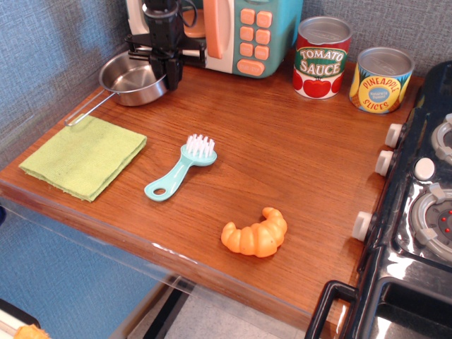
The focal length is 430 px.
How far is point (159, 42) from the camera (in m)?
0.510
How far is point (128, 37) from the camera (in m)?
0.527
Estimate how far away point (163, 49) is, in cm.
51.3
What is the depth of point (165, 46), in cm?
51.2
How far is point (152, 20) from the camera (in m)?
0.490
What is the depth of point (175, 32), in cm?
51.1
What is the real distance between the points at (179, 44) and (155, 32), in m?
0.032
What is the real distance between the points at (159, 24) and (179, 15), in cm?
3.4
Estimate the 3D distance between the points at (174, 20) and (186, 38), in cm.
3.2
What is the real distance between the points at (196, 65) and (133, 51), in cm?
8.3
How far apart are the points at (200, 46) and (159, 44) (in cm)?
4.8
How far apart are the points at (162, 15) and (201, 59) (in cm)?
7.4
